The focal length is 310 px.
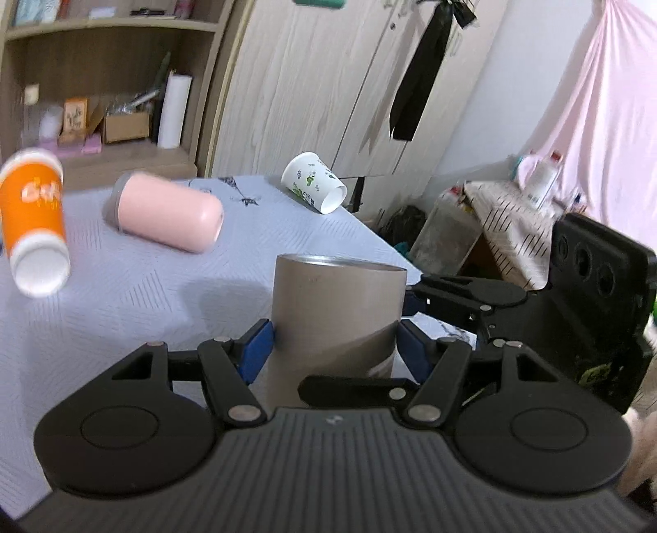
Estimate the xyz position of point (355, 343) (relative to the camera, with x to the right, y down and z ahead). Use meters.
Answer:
(0.010, 0.039, 0.127)

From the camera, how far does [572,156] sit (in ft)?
2.957

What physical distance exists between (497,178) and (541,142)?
11.05 inches

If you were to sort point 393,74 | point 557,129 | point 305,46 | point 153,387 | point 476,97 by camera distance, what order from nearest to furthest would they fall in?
point 153,387, point 305,46, point 393,74, point 557,129, point 476,97

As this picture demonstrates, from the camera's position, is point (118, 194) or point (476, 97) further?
point (476, 97)

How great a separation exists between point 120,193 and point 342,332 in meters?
0.256

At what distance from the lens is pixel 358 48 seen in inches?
26.06

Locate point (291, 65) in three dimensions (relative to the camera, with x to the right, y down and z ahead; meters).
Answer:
(-0.091, -0.419, 0.591)

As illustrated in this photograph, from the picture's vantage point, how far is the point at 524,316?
16.0 cm

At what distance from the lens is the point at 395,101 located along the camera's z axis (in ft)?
2.627

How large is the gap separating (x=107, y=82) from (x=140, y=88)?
0.105 meters

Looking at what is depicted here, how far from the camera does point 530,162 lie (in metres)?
0.964

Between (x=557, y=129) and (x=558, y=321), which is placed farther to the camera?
(x=557, y=129)

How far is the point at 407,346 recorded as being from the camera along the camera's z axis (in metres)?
0.128

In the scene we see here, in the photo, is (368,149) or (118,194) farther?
(368,149)

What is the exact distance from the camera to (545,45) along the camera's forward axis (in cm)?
87.8

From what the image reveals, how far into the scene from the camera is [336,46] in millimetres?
621

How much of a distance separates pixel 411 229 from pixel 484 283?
1.184 meters

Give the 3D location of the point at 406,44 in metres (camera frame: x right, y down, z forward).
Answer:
(0.221, -0.619, 0.740)

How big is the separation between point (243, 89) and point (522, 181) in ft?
3.225

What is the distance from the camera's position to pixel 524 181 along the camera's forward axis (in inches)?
37.82

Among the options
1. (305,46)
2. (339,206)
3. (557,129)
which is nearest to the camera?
(339,206)

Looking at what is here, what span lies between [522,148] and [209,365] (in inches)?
56.52
